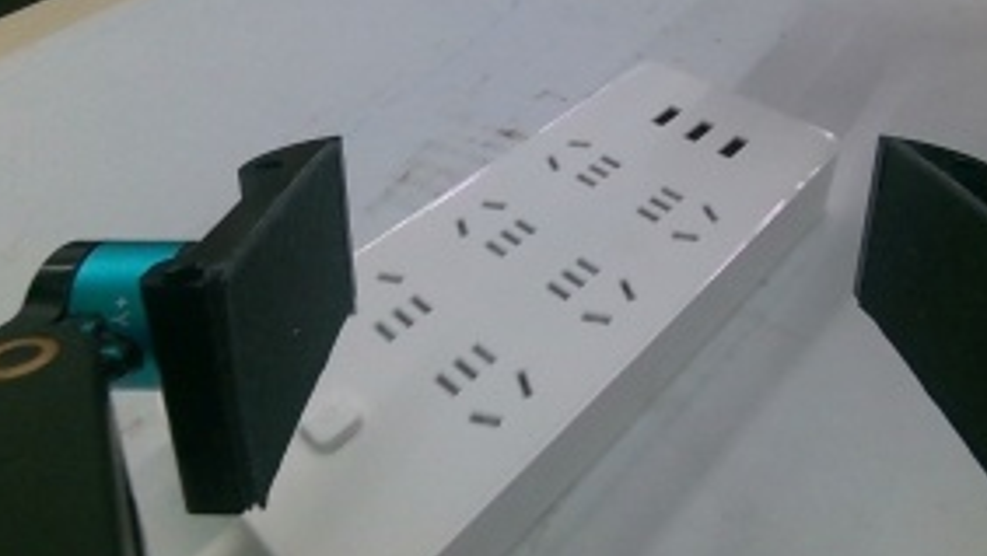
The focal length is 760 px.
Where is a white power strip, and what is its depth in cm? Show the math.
Position in the image: (551, 288)
Edges: (413, 217), (628, 422)
Size in pixels = √((628 − 413)² + (422 − 217)²) = 297 px
Real size ≈ 8.9 cm
Depth = focal length × real size ÷ size in pixels = 760 × 8.9 ÷ 297 = 22.8 cm
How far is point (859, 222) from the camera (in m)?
0.28
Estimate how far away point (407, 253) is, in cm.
22.8
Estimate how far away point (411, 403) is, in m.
0.19
